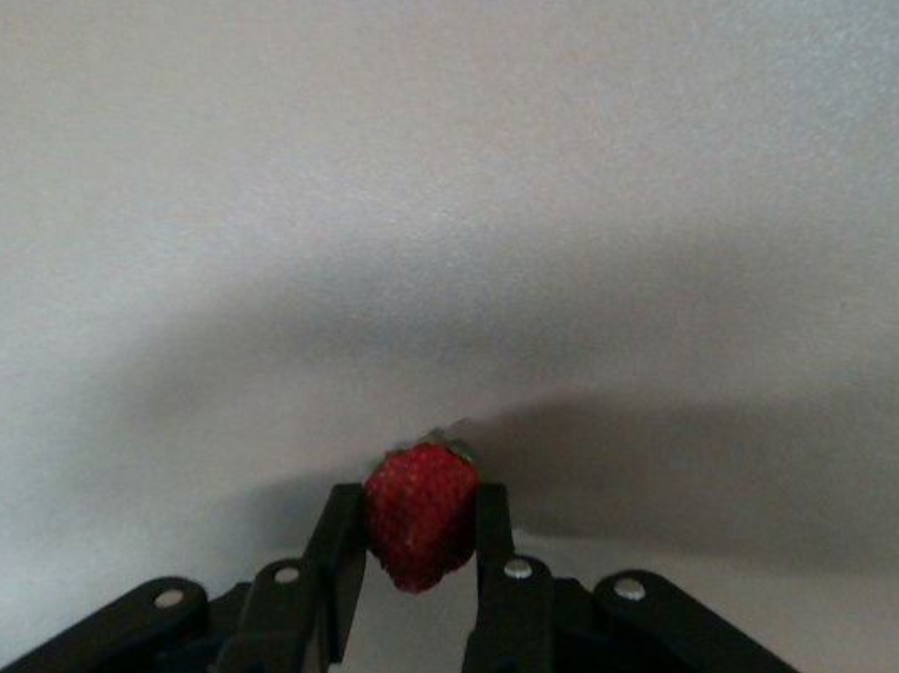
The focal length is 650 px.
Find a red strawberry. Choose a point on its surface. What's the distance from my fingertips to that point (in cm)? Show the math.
Where the fingertips would meet: at (419, 520), depth ≈ 16.4 cm
Red strawberry: at (418, 491), depth ≈ 14.6 cm
Ahead = object depth − fingertip depth = 14.6 − 16.4 = -1.8 cm
Right of the fingertips ≈ 0.1 cm
Down from the fingertips ≈ -1.3 cm
Straight-line distance = √(ahead² + right² + down²) = √((-1.8)² + 0.1² + (-1.3)²) = 2.2 cm
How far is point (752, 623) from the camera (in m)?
0.15
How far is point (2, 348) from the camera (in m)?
0.22
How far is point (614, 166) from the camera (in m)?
0.14
